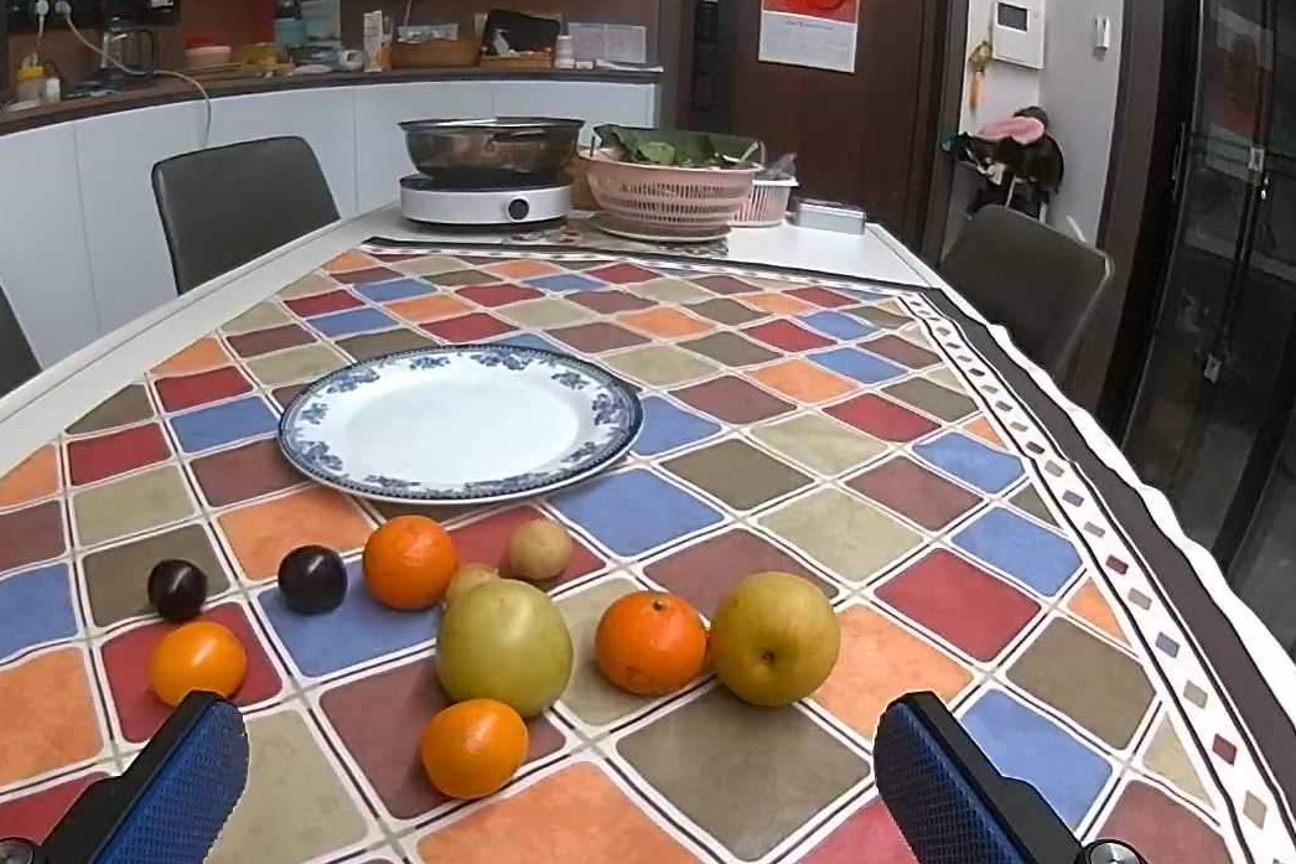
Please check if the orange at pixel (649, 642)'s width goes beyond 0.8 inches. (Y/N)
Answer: Y.
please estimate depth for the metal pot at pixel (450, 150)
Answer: 95.0 centimeters.
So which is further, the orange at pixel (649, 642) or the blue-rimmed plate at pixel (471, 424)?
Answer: The blue-rimmed plate.
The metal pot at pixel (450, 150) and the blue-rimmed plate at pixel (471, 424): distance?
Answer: 63.6 centimeters.
